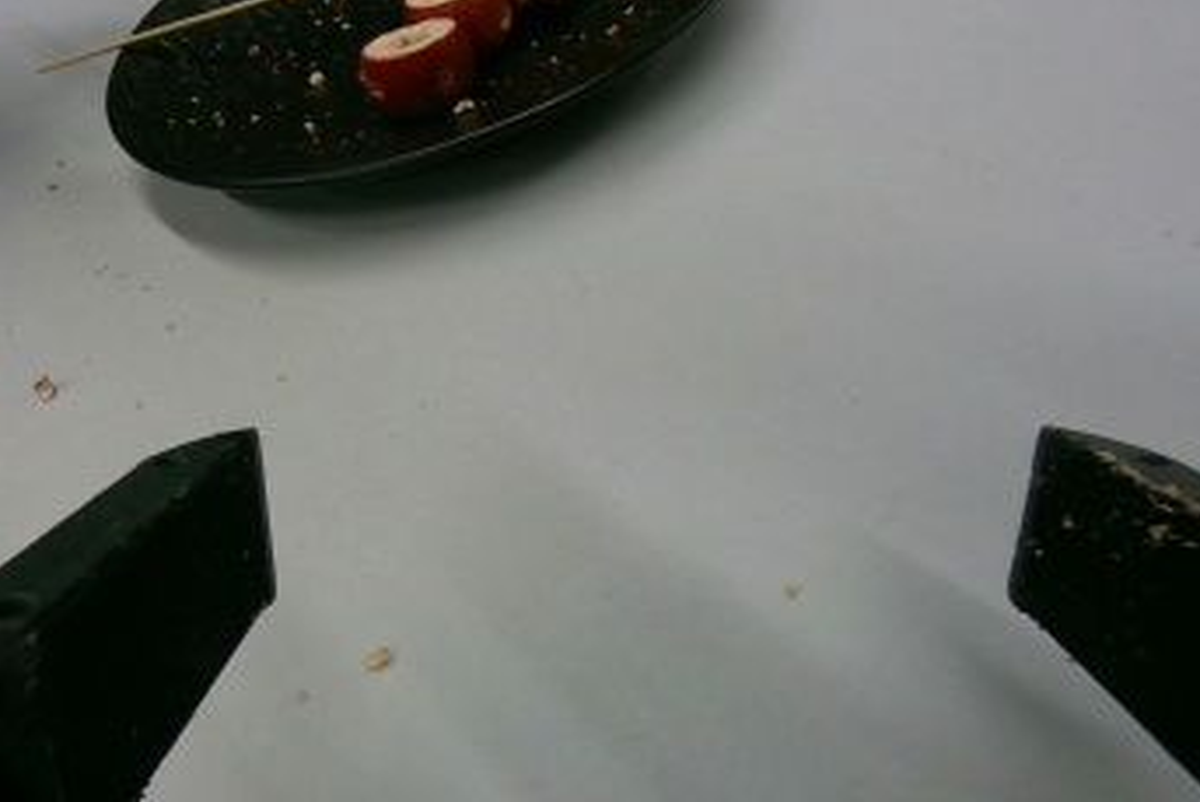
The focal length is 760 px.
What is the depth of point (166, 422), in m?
0.17
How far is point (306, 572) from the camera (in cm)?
14.2
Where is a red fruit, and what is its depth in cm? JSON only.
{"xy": [418, 61], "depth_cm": 19.5}
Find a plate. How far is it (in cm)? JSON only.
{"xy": [239, 106], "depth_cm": 22.8}
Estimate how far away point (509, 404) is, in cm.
15.6
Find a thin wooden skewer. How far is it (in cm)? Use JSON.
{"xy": [145, 36], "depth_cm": 25.5}
